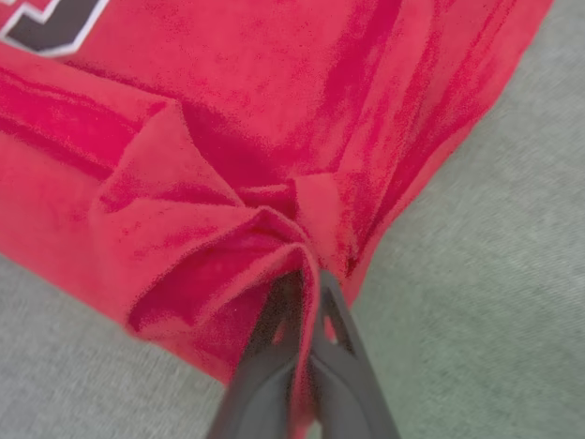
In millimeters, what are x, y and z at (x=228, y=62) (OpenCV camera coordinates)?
(-21, -53, 153)

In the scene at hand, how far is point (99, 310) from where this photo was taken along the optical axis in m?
0.15

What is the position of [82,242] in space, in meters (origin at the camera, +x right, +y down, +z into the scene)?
(-0.066, 0.007, 0.146)

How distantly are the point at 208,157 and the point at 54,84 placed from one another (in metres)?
0.06

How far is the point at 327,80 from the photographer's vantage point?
0.15 m

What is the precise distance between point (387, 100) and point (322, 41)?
0.03 meters

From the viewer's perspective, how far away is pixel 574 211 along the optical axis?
15.0 cm

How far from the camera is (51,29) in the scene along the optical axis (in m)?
0.16

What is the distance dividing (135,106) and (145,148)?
0.02 m

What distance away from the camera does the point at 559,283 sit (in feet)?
0.48

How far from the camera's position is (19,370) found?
0.15m

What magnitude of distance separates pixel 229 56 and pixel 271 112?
0.082 feet

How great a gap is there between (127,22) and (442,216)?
0.13m

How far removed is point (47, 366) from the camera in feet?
0.50

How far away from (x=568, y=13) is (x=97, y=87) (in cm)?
16.9

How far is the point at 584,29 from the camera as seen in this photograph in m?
0.16

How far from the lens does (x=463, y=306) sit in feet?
0.48

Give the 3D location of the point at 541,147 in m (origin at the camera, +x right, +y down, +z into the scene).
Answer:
(0.084, -0.024, 0.154)
